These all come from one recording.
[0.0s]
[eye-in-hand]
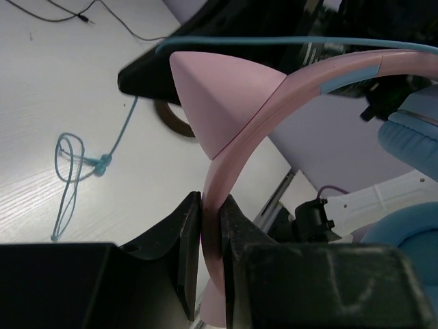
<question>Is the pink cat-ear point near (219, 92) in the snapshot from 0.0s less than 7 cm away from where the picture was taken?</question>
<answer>No</answer>
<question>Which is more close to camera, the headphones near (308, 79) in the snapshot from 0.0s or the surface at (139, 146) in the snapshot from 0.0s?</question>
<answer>headphones near (308, 79) in the snapshot from 0.0s</answer>
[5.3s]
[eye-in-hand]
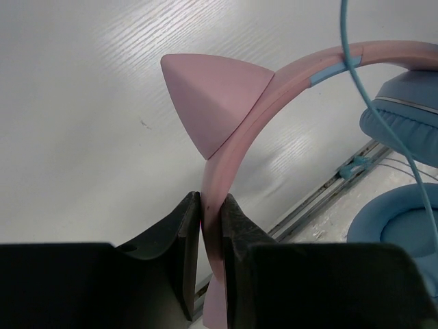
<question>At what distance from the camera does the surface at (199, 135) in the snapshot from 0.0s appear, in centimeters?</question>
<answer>12.6</answer>
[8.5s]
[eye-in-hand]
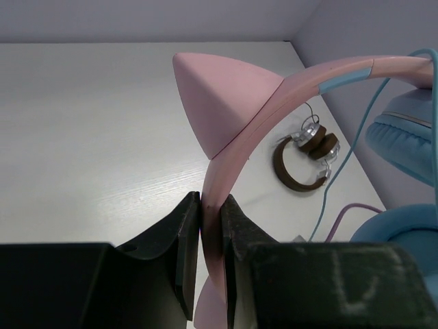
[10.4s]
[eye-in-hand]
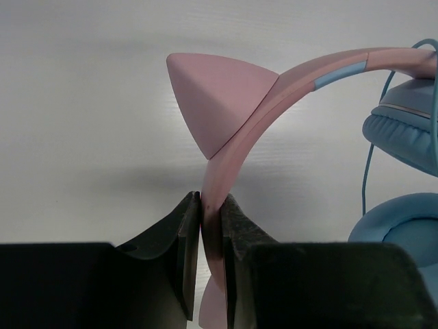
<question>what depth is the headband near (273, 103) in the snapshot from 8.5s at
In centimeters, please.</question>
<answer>11.1</answer>
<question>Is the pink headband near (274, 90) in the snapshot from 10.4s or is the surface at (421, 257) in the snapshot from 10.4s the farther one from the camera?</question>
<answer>surface at (421, 257) in the snapshot from 10.4s</answer>
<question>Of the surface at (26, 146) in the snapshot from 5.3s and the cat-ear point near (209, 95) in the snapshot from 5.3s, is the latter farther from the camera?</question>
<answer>No</answer>
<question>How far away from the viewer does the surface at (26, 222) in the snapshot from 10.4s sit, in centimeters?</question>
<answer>23.3</answer>
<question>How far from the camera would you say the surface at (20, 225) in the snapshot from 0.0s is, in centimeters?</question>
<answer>31.4</answer>
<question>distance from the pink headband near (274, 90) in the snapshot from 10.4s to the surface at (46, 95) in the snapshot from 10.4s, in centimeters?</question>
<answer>22.0</answer>
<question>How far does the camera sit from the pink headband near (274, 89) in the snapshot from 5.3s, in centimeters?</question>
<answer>11.4</answer>
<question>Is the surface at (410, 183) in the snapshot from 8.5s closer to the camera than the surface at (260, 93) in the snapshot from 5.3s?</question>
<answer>No</answer>
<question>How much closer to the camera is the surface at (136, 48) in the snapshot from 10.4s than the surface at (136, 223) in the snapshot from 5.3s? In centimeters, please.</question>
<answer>3.9</answer>
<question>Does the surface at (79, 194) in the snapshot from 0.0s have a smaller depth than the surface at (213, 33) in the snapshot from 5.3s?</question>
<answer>No</answer>
